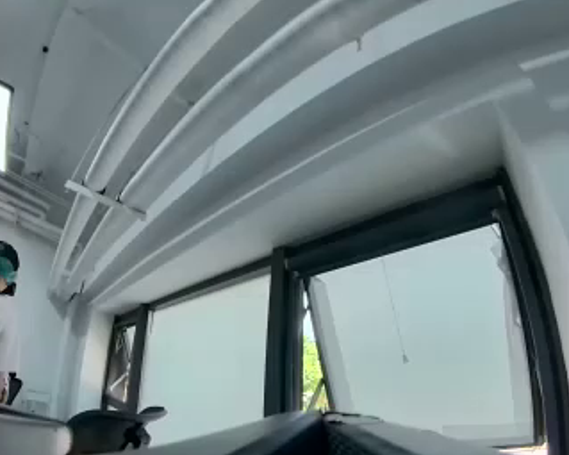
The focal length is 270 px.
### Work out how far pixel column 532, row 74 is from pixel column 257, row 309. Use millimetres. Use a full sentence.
The distance separating pixel column 532, row 74 and pixel column 257, row 309 is roughly 1381 millimetres.

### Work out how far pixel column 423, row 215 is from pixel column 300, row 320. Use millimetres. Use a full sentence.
The distance separating pixel column 423, row 215 and pixel column 300, row 320 is roughly 633 millimetres.

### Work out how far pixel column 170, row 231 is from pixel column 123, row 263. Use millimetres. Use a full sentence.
The distance separating pixel column 170, row 231 and pixel column 123, row 263 is roughly 776 millimetres.

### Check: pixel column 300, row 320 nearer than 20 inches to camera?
No

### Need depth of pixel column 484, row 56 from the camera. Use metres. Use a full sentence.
From the viewpoint of this photo, pixel column 484, row 56 is 0.591 metres away.

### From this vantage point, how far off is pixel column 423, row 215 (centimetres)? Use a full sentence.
Seen from the camera, pixel column 423, row 215 lies at a depth of 82.4 centimetres.

